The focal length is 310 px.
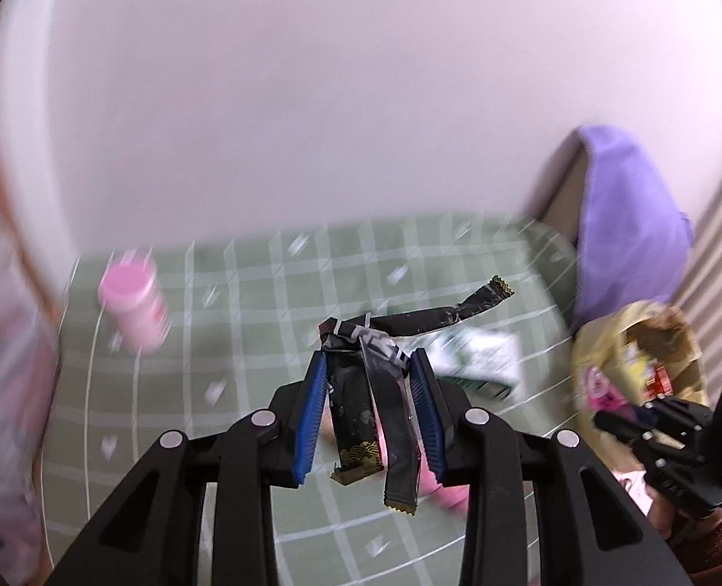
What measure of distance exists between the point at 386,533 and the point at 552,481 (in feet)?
0.612

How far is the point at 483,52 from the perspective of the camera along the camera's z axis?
200 millimetres

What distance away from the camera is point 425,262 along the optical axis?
325mm

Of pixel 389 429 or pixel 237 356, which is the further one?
pixel 237 356

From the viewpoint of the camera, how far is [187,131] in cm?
19.4

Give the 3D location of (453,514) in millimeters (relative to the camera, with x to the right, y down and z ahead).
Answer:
(77, 188, 203)

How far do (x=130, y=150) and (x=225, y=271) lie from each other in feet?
0.504

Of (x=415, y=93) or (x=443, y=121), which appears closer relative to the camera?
(x=415, y=93)

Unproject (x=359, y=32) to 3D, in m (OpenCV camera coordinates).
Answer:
(-0.002, -0.197, 0.172)

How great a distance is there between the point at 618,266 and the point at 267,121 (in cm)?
48.6

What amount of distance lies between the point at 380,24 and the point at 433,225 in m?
0.223

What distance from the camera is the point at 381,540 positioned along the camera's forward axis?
0.580 ft

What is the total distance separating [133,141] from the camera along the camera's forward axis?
0.586 feet

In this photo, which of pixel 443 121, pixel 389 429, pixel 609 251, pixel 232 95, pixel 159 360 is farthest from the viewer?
pixel 609 251

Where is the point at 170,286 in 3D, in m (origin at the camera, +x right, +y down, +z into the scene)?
(-0.188, -0.006, 0.264)

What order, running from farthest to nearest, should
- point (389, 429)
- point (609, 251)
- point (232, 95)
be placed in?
point (609, 251) → point (232, 95) → point (389, 429)

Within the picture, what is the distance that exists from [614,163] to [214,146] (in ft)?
1.571

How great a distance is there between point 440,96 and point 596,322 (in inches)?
14.09

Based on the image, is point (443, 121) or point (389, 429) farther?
point (443, 121)

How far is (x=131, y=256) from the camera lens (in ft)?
0.834

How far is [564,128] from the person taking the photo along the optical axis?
11.24 inches

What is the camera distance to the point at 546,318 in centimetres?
35.7

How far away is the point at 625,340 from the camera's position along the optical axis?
0.278 metres
